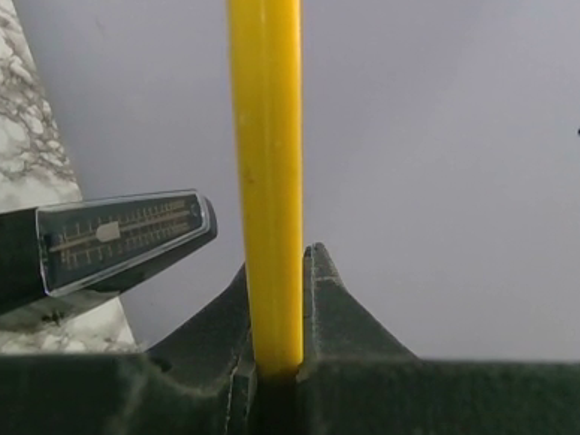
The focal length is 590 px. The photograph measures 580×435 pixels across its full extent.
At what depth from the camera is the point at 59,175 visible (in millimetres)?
691

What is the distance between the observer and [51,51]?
763 mm

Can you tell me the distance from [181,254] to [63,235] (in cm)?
9.9

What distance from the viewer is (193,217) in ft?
1.653

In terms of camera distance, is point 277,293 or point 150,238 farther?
point 150,238

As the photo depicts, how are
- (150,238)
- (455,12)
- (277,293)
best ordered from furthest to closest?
1. (455,12)
2. (150,238)
3. (277,293)

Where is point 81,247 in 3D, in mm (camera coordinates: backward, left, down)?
(-496, 173, 24)

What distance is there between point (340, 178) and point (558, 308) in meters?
0.319

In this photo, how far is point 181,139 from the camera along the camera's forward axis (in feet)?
2.492

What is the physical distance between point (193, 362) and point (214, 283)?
0.709 meters

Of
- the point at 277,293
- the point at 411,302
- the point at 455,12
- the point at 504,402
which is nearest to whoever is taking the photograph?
the point at 504,402

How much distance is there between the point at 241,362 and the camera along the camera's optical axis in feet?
0.257

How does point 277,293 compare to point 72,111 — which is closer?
point 277,293

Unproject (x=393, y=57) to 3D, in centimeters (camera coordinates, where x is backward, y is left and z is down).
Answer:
(-70.5, -12.8, -19.7)

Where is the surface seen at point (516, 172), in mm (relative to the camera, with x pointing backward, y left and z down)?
(-707, -279, -55)

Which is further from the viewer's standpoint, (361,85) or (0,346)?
(361,85)

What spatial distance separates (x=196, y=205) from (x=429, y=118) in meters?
0.342

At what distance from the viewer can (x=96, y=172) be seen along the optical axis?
2.547ft

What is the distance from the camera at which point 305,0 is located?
712 mm

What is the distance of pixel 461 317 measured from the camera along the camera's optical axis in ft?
2.429

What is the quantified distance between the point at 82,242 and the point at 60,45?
1.251 ft

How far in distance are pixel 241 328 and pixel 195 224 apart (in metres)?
0.417

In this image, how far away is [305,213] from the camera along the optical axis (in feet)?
2.443
